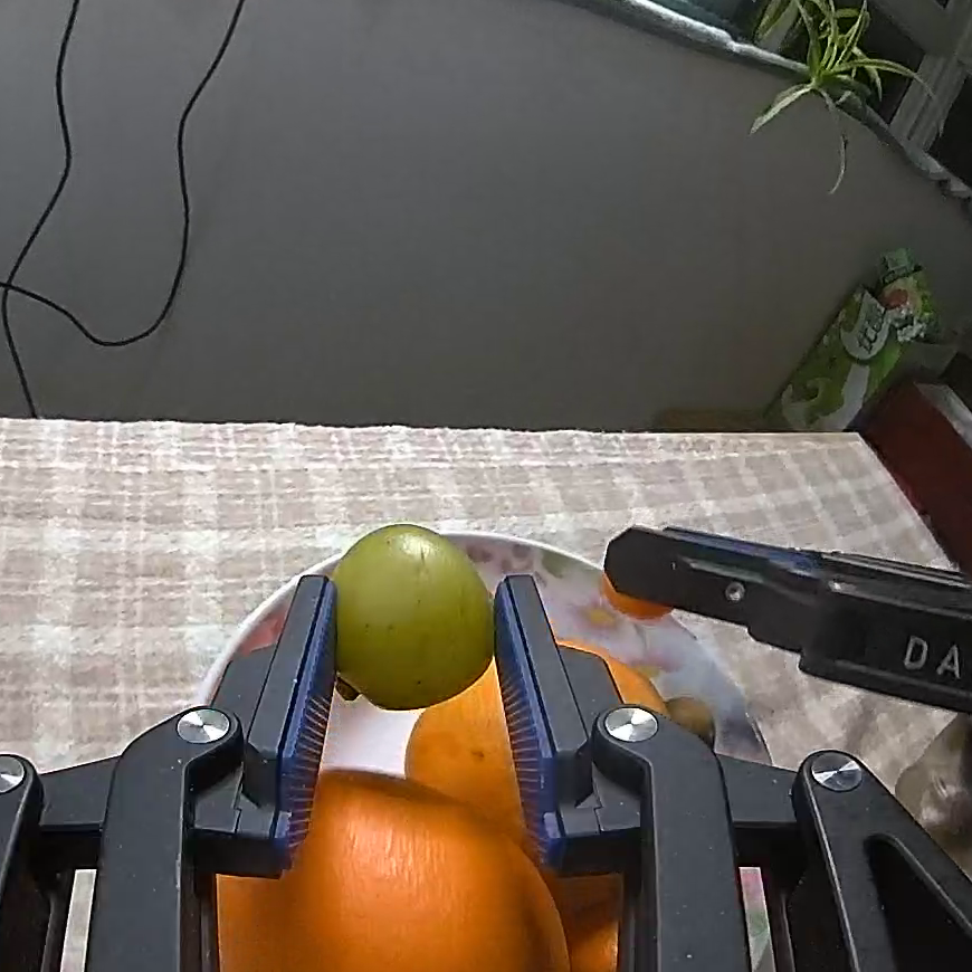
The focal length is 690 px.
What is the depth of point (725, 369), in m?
0.81
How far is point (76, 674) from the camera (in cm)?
17.7
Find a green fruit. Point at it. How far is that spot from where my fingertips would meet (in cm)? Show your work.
Where the fingertips would meet: at (416, 597), depth ≈ 13.1 cm
Green fruit: at (415, 612), depth ≈ 11.3 cm
Ahead = object depth − fingertip depth = 11.3 − 13.1 = -1.8 cm
Right of the fingertips ≈ 0.0 cm
Down from the fingertips ≈ -0.2 cm
Straight-line distance = √(ahead² + right² + down²) = √((-1.8)² + 0.0² + (-0.2)²) = 1.8 cm
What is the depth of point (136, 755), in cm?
7.1
